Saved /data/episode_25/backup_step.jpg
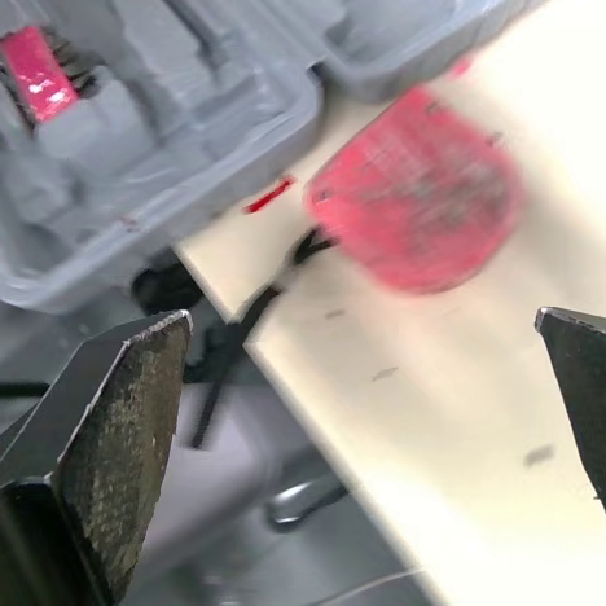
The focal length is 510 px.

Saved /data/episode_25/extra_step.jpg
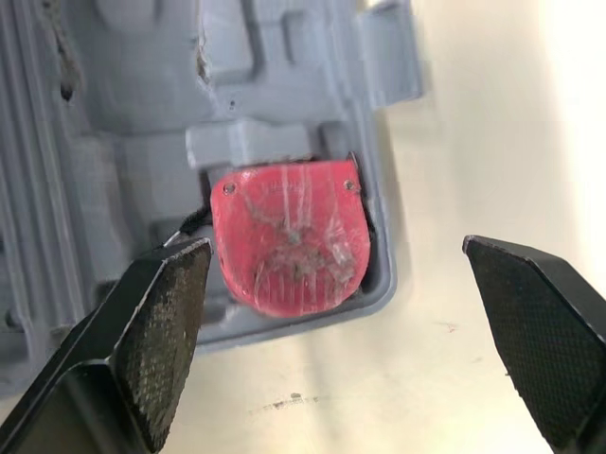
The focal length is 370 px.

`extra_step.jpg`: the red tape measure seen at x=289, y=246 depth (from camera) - 13.9 cm
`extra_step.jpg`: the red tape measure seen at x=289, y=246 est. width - 5.9 cm
